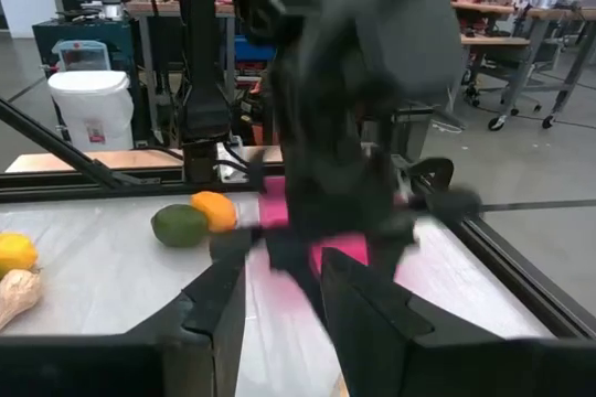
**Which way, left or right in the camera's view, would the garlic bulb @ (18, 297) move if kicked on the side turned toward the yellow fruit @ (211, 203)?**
left

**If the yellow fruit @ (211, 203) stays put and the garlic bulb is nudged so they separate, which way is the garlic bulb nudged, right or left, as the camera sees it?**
left

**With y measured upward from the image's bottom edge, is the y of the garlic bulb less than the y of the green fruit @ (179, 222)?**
yes

